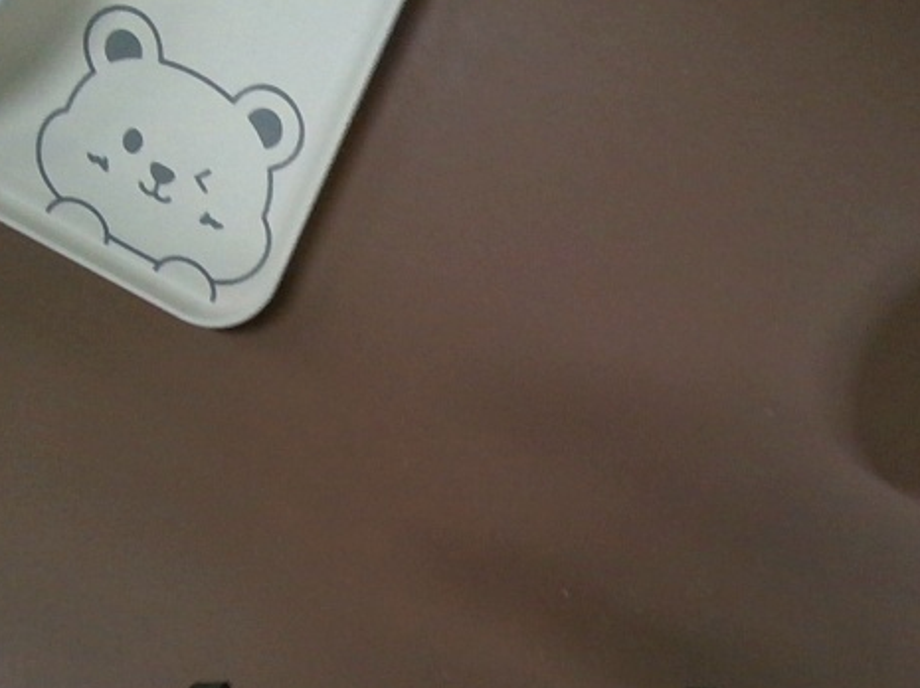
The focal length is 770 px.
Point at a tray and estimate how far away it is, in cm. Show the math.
Location: (147, 109)
Edges: (5, 3), (334, 148)
Apparent span = √((334 - 5)² + (148 - 3)²) = 360 px
True span ≈ 14.6 cm
Depth = focal length · true span / apparent span = 770 · 14.6 / 360 = 31.2 cm
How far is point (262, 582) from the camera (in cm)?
40.1
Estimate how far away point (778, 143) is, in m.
0.327
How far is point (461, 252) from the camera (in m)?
0.349
